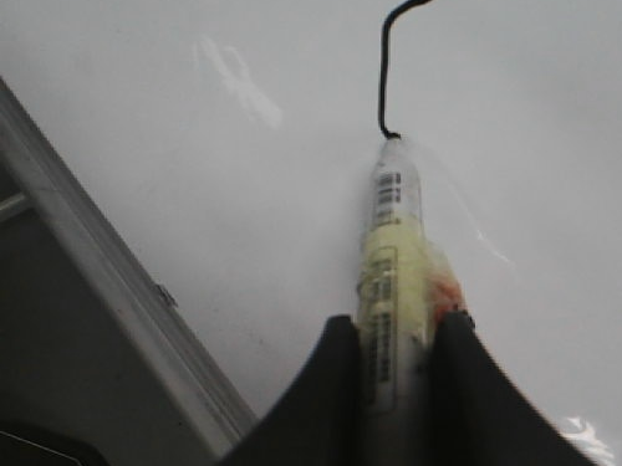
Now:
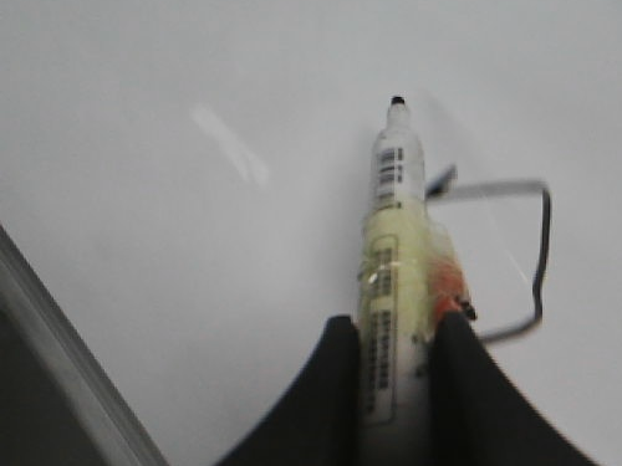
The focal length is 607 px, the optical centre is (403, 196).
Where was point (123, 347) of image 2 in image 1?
[121, 185]
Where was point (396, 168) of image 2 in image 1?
moved
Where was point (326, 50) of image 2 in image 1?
out of view
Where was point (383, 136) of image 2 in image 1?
moved
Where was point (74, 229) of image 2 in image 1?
[70, 67]
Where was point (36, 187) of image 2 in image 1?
[32, 25]
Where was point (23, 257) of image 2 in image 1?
[19, 100]
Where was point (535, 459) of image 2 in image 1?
on the gripper
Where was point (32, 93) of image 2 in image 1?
out of view
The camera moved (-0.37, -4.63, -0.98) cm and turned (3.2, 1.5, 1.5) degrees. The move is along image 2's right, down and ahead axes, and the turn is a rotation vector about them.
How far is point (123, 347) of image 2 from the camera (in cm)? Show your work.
Same point in image 1: (121, 185)
Lens distortion: small
Without the rotation = (121, 185) rotated by (-3.2, -1.5, -1.5) degrees = (101, 227)
Shift in y = 227 − 347 = -120 px
Pixels from centre = 227 − 196 = 31 px
Depth = (focal length × move down − pixels from centre × move ahead) / shift = (607 × (-4.63) − 31 × (-0.98)) / (-120) = (-2810.41 − (-30.38)) / (-120) = -2780.03 / (-120) = 23.2 cm
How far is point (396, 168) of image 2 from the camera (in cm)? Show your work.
Same point in image 1: it moved, so can't triangulate
Estimated depth ≈ 14.0 cm
